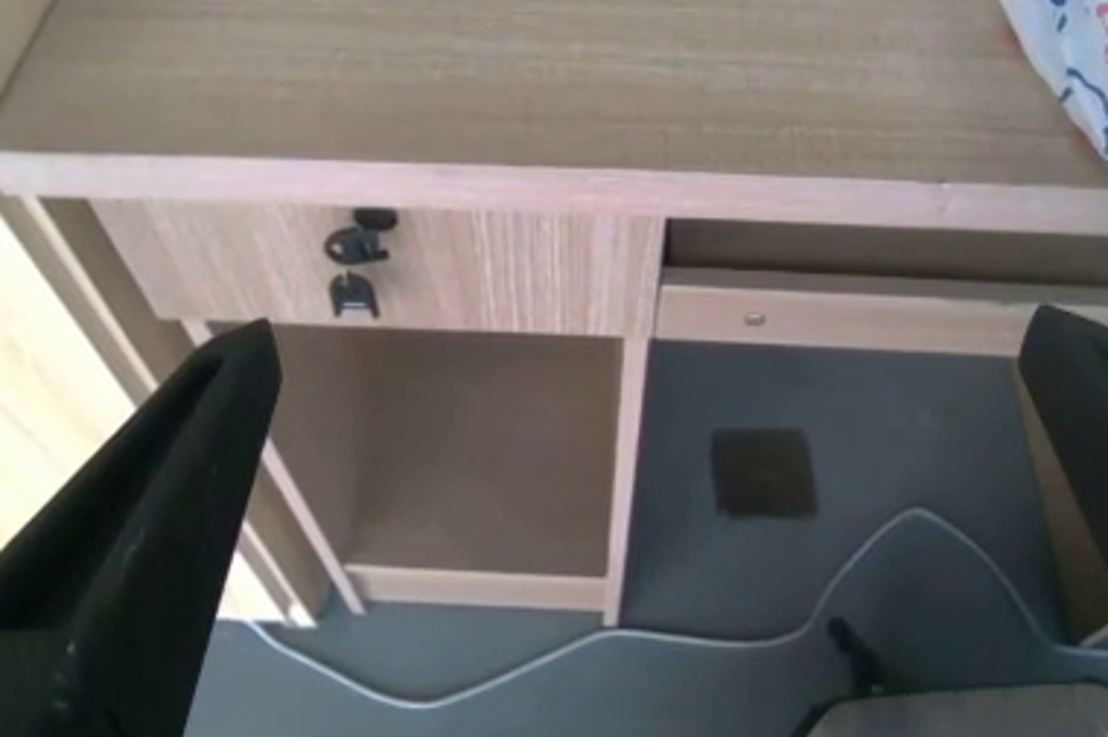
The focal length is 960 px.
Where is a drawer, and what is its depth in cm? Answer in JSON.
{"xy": [488, 272], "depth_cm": 50.6}
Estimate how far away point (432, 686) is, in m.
0.99
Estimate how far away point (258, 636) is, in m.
1.03
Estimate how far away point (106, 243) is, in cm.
53.8
